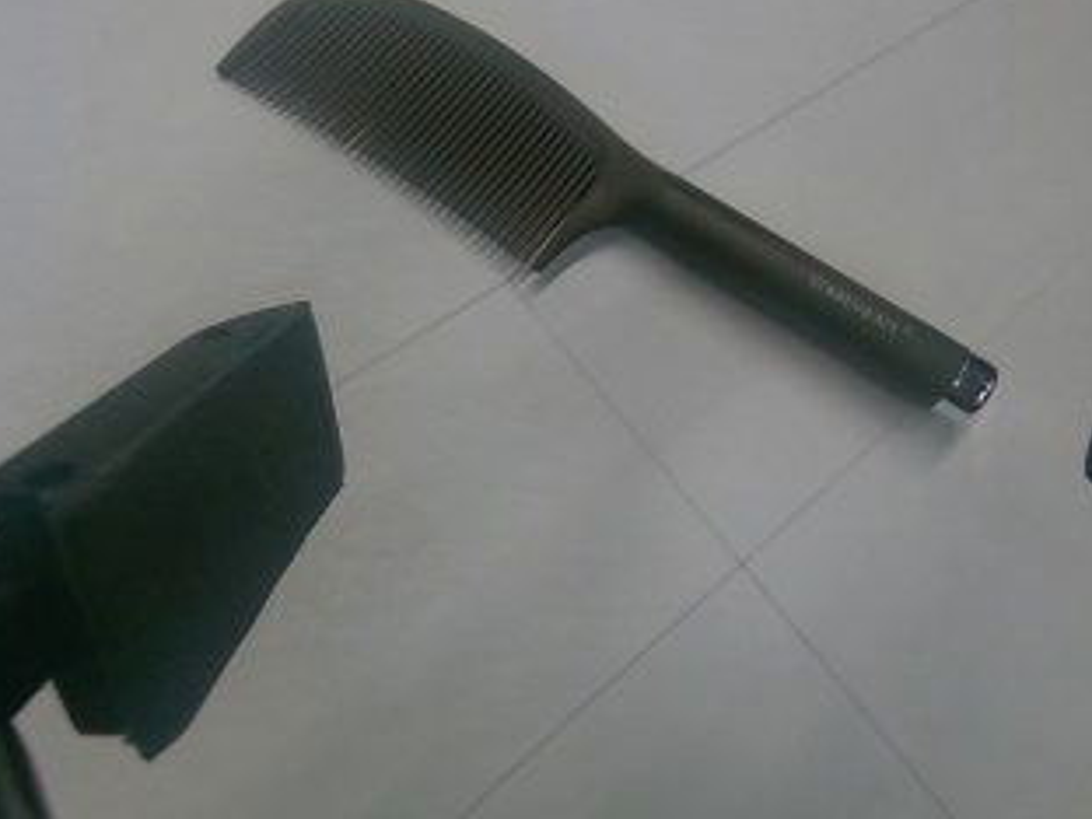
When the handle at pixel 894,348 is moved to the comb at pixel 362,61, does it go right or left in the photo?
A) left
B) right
A) left
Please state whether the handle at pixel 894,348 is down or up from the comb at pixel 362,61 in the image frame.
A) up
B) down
B) down
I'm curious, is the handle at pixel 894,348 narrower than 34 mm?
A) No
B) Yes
B) Yes
